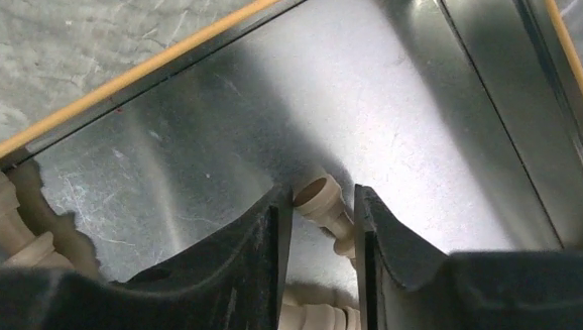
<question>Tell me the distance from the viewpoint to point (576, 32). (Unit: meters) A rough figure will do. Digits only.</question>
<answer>0.17</answer>
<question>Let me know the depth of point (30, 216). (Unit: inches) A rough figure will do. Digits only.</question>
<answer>6</answer>
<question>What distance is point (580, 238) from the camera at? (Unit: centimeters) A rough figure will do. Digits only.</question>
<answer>16</answer>
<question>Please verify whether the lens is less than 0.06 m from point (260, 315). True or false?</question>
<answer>false</answer>
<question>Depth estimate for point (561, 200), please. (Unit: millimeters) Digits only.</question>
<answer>156</answer>
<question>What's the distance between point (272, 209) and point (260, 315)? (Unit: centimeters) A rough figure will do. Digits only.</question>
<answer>3</answer>
